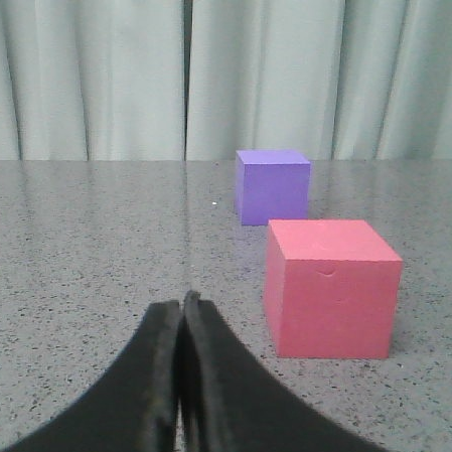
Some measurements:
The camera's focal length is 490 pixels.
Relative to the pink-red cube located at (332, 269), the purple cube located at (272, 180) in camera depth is farther.
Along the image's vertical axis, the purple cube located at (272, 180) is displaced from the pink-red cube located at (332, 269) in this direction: up.
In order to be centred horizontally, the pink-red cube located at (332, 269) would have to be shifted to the left.
